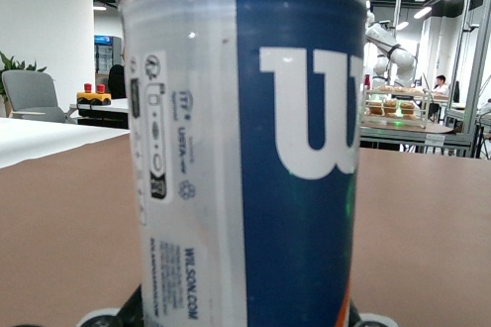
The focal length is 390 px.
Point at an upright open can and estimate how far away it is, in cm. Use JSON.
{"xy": [246, 173], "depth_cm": 8.9}
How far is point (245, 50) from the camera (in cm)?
8.3
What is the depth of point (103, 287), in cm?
33.4
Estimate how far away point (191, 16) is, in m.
0.083
